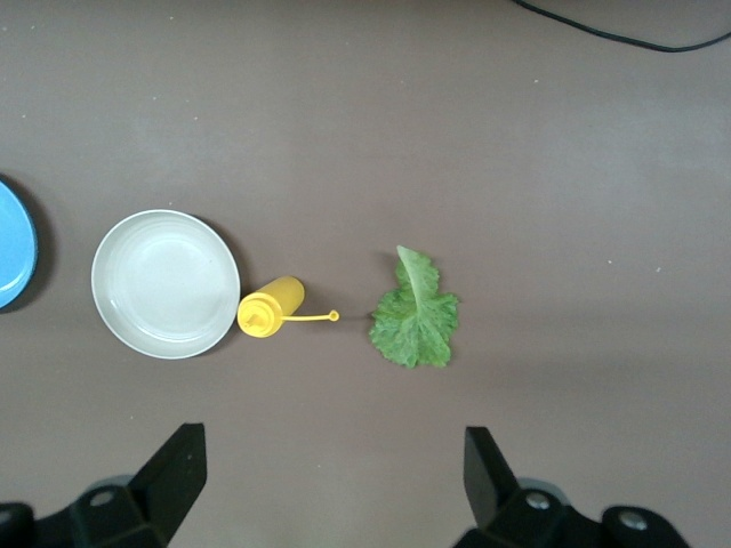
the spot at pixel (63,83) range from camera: 565 mm
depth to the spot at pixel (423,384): 610 mm
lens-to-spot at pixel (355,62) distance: 550 mm
